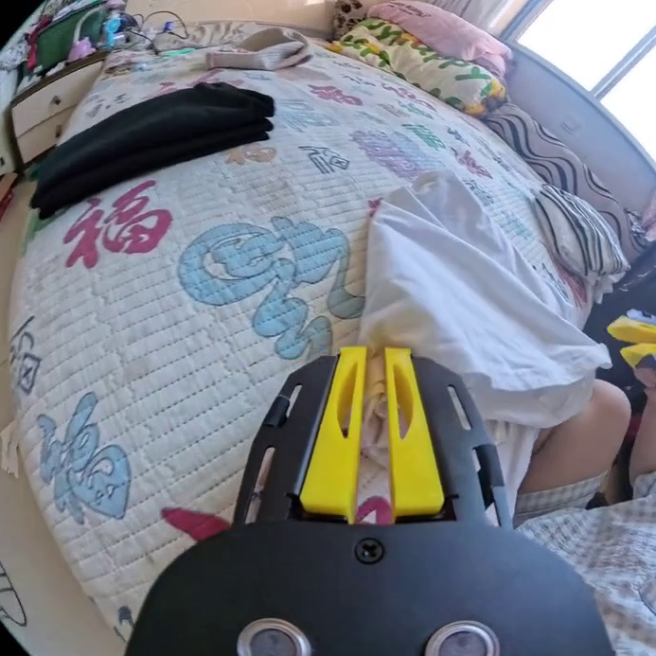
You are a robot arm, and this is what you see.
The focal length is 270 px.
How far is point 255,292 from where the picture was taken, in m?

It's 0.219 metres away.

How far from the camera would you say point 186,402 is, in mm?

About 161 millimetres from the camera.

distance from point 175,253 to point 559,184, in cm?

About 151.2 centimetres apart.

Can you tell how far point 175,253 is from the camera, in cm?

Its depth is about 21.5 centimetres.

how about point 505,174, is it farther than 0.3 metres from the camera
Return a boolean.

true

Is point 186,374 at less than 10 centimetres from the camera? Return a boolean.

false

